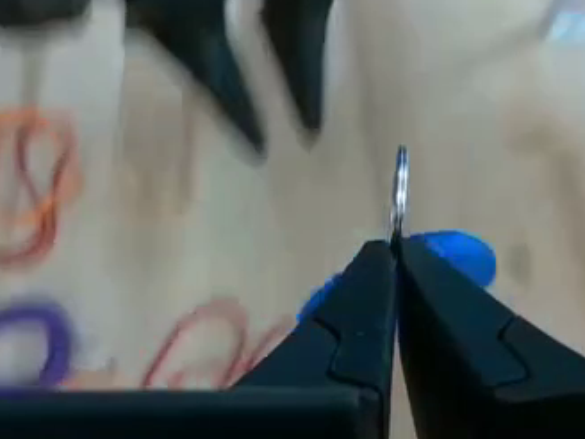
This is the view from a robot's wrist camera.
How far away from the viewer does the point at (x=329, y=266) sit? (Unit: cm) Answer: 29.8 cm.
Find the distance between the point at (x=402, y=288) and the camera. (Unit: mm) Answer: 91 mm.
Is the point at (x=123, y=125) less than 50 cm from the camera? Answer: Yes.
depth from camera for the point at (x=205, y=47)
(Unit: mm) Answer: 228 mm.
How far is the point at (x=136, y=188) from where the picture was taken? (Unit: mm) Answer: 313 mm.
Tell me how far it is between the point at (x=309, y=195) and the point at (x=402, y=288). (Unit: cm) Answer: 22.4 cm.
